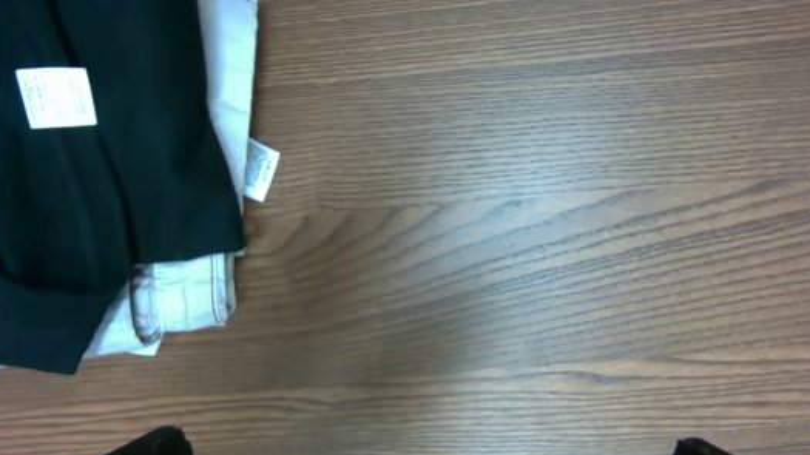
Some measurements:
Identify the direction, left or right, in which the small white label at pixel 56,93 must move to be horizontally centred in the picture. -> Right.
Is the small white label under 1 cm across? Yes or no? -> No.
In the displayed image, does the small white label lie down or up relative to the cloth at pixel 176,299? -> Up.
